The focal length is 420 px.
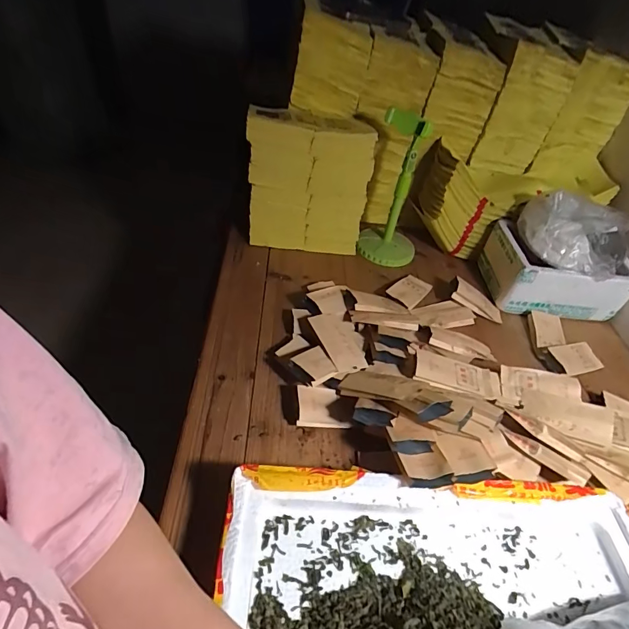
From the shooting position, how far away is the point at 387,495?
18.14 inches

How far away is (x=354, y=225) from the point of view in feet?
2.791

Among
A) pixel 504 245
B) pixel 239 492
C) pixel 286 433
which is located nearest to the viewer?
pixel 239 492

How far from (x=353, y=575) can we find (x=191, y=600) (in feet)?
0.637

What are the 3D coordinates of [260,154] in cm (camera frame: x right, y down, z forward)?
(-9.3, -27.5, 71.6)

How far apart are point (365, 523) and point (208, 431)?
0.224 m

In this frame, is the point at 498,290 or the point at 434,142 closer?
the point at 498,290

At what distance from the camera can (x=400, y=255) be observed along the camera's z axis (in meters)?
0.887

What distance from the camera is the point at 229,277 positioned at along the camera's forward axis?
2.542ft

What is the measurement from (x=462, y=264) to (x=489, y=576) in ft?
2.070

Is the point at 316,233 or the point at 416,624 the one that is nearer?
the point at 416,624

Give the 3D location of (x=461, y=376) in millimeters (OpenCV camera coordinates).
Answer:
(208, 89, 593)

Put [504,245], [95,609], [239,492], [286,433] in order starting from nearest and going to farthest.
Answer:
[95,609] < [239,492] < [286,433] < [504,245]

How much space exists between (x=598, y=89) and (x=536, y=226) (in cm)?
31.7

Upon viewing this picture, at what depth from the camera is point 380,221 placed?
1.013 metres

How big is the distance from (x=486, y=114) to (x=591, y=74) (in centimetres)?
19.1

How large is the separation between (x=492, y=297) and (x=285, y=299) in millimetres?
417

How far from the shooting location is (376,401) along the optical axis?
532 mm

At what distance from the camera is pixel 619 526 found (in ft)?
1.537

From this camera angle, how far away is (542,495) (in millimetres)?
478

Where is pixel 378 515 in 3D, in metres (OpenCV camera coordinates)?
(0.071, 0.223, 0.463)

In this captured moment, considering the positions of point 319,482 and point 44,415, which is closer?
point 44,415

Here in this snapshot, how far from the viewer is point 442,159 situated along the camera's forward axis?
838mm
